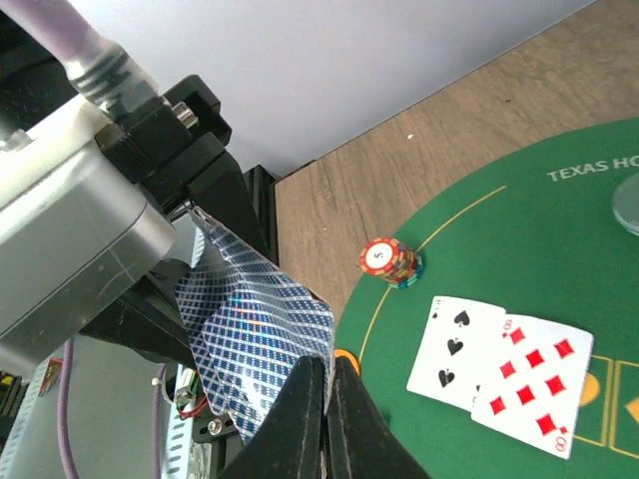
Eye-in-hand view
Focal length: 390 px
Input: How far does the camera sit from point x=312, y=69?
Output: 53.4 cm
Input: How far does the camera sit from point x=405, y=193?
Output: 43.5 cm
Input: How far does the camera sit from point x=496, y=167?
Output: 38.5 cm
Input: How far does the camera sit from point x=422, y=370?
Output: 31.9 cm
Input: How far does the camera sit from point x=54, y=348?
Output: 7.5 cm
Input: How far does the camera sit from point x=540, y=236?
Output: 32.5 cm
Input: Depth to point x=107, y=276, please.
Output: 7.5 cm
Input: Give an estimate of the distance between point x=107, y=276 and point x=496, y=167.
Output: 38.8 cm
